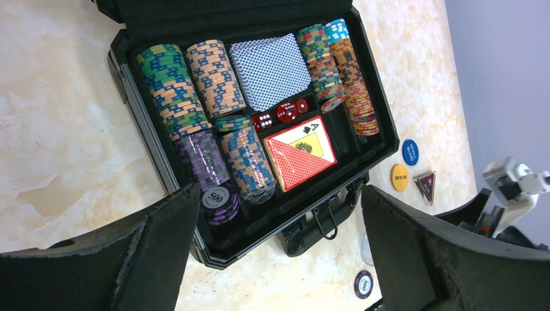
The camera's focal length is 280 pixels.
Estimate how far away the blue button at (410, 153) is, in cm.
51.7
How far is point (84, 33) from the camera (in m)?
0.244
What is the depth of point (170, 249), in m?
0.109
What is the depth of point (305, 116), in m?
0.355
